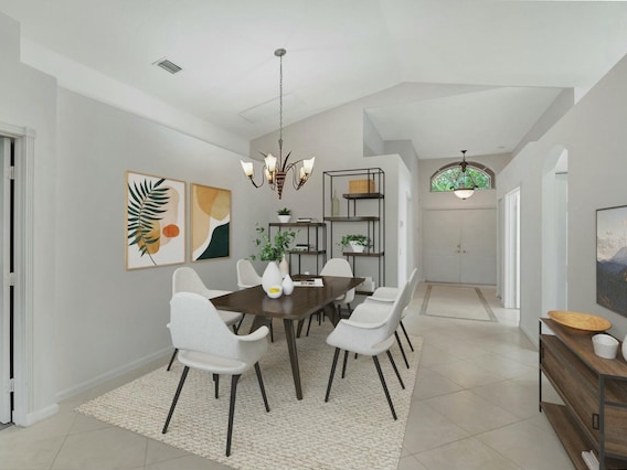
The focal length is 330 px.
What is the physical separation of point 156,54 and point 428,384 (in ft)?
12.9

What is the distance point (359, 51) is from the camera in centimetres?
392

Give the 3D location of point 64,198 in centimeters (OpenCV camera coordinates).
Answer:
(-199, -29, 264)

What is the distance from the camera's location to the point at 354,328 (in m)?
2.42

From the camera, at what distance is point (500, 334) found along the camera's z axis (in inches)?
170

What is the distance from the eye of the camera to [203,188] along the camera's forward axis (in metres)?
4.15

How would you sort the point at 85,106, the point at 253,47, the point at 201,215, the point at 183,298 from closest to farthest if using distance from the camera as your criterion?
the point at 183,298 → the point at 85,106 → the point at 253,47 → the point at 201,215

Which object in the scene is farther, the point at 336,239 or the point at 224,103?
the point at 336,239

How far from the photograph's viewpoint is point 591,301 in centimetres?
244

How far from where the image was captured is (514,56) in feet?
11.0

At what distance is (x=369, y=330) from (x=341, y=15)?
293 centimetres

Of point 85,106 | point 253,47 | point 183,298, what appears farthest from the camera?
point 253,47

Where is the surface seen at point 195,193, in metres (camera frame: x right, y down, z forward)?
(-1.42, -0.50, 4.01)

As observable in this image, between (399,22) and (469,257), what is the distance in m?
6.67

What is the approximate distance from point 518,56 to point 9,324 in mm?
4887

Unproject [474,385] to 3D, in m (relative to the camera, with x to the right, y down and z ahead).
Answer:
(1.38, 1.29, 2.89)

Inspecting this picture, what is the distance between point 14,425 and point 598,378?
3561 mm

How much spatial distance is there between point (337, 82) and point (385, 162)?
53.4 inches

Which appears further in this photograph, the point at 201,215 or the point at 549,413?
the point at 201,215

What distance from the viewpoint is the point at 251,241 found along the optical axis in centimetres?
514

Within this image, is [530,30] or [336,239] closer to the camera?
[530,30]

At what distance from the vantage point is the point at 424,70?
4.19 m

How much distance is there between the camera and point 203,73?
11.9 feet
